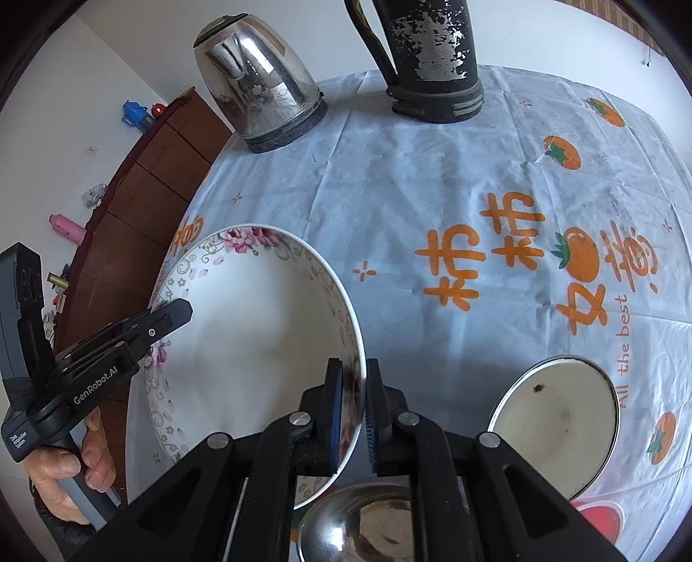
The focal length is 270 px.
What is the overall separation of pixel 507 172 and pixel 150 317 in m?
0.35

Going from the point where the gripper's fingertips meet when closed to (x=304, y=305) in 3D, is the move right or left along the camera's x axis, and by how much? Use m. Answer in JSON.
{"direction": "left", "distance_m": 0.025}

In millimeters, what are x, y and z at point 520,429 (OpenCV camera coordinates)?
(131, 101, 154)

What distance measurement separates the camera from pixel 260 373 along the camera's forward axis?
0.505ft

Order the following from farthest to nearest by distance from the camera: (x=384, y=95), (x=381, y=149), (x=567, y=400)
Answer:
1. (x=384, y=95)
2. (x=381, y=149)
3. (x=567, y=400)

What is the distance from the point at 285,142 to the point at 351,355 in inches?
14.76

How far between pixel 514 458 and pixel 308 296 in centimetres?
12.0

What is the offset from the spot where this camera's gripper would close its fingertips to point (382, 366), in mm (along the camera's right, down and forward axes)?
(26, 19, 79)

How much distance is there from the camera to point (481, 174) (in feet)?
0.76

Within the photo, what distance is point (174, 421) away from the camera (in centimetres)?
14.9

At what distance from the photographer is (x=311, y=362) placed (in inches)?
5.51

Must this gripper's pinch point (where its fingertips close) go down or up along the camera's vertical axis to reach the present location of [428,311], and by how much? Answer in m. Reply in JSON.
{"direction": "up", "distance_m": 0.025}

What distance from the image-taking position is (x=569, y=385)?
0.450 feet

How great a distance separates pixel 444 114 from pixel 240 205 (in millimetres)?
303

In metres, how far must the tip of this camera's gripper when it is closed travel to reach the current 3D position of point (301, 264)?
0.06

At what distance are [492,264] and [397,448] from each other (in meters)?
0.19

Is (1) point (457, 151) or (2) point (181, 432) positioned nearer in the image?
(2) point (181, 432)

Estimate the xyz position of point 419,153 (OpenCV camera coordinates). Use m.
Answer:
(0.082, -0.166, 0.267)

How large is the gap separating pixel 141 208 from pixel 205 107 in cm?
101.1

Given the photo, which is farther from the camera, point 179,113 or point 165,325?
point 179,113

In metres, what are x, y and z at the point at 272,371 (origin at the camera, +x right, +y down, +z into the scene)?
(-0.046, 0.044, 0.151)

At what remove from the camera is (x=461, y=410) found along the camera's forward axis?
175 millimetres

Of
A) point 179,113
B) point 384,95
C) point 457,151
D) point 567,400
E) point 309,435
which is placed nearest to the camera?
point 309,435

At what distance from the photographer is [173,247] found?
376 mm

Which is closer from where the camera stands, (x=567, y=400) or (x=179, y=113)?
(x=567, y=400)

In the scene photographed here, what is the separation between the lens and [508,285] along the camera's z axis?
0.19 metres

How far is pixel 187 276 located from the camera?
0.16 meters
